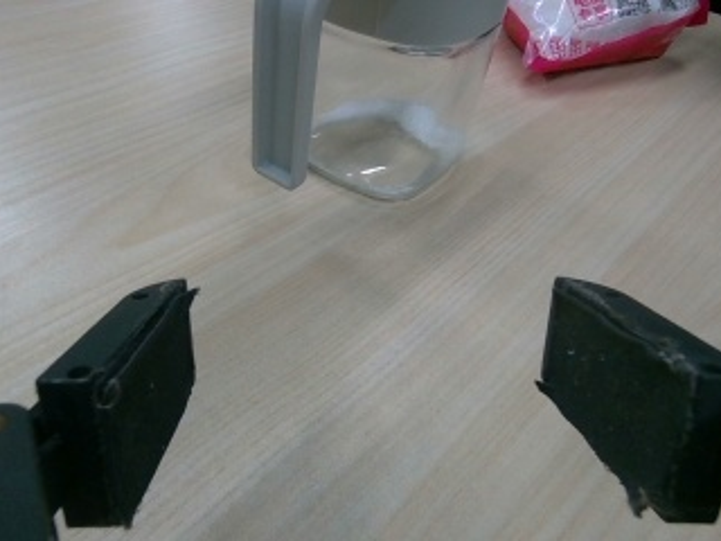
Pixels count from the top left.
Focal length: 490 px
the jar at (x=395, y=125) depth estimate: 187 millimeters
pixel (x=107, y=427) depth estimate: 63 millimeters
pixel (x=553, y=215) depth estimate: 223 millimeters
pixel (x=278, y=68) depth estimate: 152 millimeters
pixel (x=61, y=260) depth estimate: 170 millimeters
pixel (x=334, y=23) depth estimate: 166 millimeters
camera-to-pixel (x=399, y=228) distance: 204 millimeters
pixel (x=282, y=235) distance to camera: 193 millimeters
